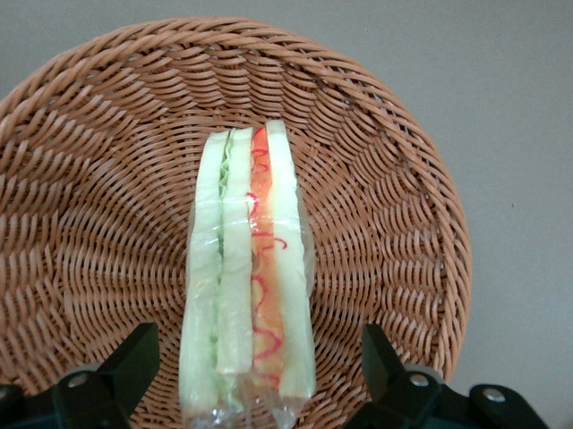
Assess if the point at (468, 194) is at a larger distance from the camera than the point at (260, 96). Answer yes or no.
Yes.
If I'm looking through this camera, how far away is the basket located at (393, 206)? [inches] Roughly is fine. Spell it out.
Nine inches.
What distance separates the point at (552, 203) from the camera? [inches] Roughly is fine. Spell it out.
Ten inches.
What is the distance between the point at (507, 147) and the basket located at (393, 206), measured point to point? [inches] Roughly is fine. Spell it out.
Four inches.
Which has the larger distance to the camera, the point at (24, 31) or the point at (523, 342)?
The point at (523, 342).
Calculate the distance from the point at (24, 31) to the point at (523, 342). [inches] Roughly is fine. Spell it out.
Sixteen inches.
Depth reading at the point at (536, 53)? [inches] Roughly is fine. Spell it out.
Ten inches.
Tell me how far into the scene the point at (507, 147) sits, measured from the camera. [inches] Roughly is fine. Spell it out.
Ten inches.
